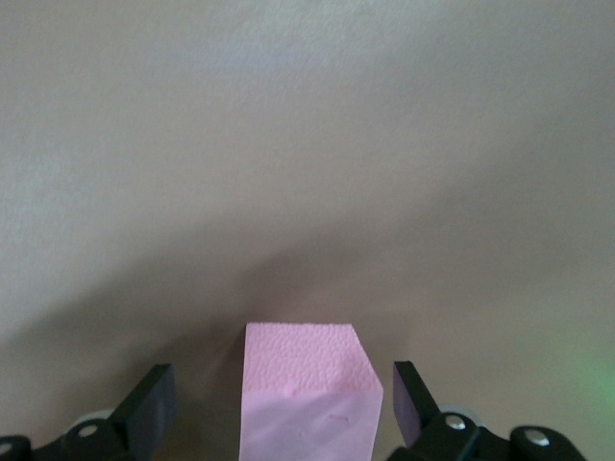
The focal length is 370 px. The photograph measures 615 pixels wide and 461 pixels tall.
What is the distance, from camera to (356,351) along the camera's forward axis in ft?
0.604

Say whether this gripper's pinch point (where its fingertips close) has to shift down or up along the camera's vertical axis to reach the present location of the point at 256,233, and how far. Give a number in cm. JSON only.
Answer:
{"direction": "up", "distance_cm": 5.9}

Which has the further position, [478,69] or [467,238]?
[467,238]

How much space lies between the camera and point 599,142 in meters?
0.200

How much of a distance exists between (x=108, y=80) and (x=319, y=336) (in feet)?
0.521

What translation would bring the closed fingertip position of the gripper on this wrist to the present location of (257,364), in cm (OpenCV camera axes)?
(-1.3, 0.1, 0.7)

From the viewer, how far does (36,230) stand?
6.95 inches

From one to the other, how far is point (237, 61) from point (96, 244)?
11.1cm

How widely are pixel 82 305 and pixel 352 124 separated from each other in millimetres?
164

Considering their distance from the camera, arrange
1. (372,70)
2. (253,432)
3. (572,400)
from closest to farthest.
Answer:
(253,432)
(372,70)
(572,400)

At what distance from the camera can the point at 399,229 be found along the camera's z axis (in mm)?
199

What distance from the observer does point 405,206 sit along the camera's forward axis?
196mm

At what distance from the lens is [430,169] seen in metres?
0.193

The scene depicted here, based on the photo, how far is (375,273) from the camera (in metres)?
0.203

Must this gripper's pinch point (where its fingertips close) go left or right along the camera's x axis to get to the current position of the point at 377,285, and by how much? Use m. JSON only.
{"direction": "right", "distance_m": 0.048}

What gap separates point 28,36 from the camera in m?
0.157

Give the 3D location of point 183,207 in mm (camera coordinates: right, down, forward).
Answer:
(-62, -12, 182)

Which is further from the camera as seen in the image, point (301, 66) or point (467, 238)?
point (467, 238)

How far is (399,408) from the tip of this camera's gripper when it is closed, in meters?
0.051

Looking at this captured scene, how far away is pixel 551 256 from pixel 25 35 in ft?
0.933

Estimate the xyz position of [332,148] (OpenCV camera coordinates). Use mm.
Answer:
(11, -41, 184)

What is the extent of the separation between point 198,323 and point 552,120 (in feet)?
0.707

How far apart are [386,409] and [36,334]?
199 mm

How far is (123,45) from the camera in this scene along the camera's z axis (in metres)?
0.162

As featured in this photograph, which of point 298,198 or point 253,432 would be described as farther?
point 298,198

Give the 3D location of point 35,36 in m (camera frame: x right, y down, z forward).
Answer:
(-0.117, -0.084, 0.157)

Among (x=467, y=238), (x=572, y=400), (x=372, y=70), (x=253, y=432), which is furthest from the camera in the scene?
(x=572, y=400)
